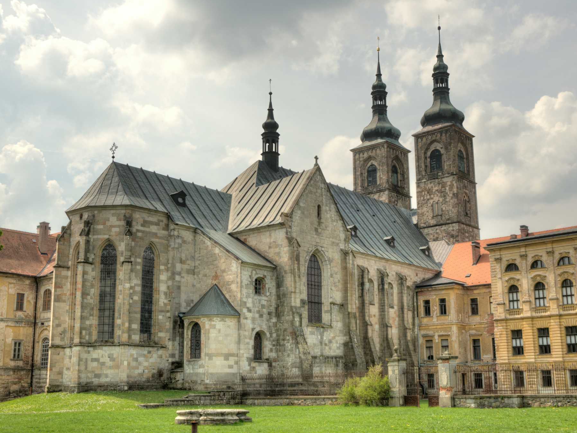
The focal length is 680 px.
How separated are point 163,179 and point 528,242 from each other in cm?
2428

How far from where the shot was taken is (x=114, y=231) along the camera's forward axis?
130 ft

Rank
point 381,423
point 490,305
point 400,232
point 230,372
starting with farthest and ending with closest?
point 400,232, point 490,305, point 230,372, point 381,423

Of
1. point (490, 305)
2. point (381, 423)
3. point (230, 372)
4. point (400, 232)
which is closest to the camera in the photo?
point (381, 423)

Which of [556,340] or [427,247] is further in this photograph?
[427,247]

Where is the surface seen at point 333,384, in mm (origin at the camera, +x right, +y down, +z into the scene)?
(2307, 8615, 34664)

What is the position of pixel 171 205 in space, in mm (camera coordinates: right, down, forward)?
(-7482, -700, 43521)

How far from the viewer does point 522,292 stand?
43172 mm

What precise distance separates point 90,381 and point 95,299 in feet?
15.0

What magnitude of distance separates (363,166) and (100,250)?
136ft

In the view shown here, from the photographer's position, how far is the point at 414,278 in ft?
185

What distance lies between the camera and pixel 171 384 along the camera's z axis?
38737mm

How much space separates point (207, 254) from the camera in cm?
4184

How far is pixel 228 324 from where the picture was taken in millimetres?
38389

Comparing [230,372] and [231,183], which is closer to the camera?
[230,372]

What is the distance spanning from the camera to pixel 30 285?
51497mm

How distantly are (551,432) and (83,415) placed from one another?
17030 mm

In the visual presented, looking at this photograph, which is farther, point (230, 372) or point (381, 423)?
point (230, 372)

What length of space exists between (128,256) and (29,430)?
1997cm

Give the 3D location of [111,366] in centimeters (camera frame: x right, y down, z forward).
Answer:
(-972, 822, 3740)

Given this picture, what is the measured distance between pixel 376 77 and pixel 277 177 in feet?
96.9

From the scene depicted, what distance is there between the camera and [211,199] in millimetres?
48040

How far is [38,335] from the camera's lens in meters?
50.6
